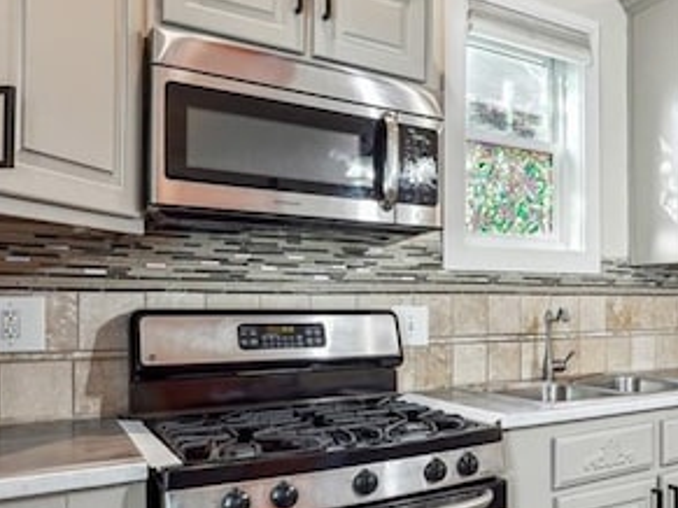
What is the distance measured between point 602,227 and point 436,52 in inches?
38.9

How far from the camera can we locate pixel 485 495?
158cm

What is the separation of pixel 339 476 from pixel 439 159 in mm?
1039

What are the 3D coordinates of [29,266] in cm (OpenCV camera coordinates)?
(-74, 5, 192)

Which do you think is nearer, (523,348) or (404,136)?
(404,136)

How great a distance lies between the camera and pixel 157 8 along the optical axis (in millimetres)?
1839

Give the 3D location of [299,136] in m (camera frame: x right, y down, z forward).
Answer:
(-0.09, -0.30, 1.91)

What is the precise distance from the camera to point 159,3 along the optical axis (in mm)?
1842

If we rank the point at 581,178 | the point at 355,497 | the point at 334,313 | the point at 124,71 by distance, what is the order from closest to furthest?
the point at 355,497
the point at 124,71
the point at 334,313
the point at 581,178

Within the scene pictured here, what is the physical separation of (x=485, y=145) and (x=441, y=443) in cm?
144

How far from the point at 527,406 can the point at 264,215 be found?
0.88m

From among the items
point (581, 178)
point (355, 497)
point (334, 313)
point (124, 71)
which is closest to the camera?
point (355, 497)

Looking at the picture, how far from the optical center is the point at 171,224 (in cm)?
202

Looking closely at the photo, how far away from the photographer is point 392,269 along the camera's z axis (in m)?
2.30

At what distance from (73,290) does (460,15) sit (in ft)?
5.03

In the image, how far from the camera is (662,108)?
106 inches

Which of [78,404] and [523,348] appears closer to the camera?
[78,404]

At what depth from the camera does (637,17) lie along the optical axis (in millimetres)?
2842

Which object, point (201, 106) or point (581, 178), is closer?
point (201, 106)

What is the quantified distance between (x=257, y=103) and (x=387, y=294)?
75cm

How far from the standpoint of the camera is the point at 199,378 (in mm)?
1946

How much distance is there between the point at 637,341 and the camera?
2.76 metres

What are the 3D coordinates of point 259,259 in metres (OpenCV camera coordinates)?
(-0.22, 0.03, 2.15)
